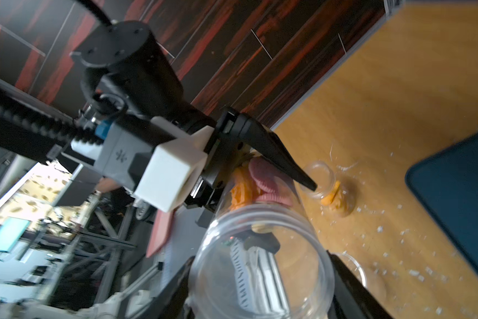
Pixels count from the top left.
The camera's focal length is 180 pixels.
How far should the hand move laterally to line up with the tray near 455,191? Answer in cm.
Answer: right: 31.4
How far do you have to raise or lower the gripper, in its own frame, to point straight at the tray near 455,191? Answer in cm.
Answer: down: 8.7
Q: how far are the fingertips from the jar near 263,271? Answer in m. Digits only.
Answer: 0.012
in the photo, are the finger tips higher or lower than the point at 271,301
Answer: higher
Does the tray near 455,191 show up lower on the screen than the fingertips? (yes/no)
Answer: no
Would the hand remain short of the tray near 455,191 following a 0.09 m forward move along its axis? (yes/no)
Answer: yes
